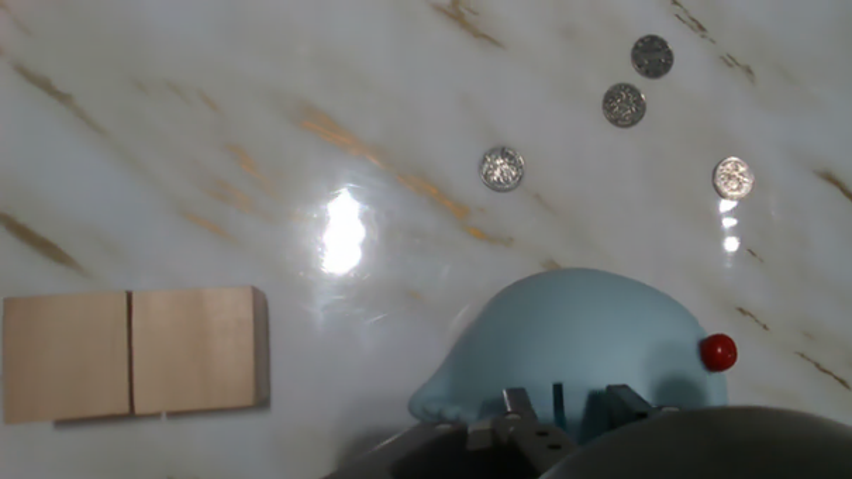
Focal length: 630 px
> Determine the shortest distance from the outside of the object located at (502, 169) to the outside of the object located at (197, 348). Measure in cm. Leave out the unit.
12.7
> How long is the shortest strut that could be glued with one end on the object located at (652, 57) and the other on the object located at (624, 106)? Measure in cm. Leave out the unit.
0.9
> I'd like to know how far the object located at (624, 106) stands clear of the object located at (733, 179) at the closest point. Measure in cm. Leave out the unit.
5.1
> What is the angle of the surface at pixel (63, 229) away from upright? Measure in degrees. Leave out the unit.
90
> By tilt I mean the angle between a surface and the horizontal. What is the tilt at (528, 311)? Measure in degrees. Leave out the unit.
67
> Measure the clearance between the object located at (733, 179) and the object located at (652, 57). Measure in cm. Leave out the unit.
6.0
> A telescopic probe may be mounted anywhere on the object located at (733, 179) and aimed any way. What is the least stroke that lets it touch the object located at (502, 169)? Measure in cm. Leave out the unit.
11.2
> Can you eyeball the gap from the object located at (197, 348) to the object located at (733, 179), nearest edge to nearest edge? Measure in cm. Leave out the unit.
25.1
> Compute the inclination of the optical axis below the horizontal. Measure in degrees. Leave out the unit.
80
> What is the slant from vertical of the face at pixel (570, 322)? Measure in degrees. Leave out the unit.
44
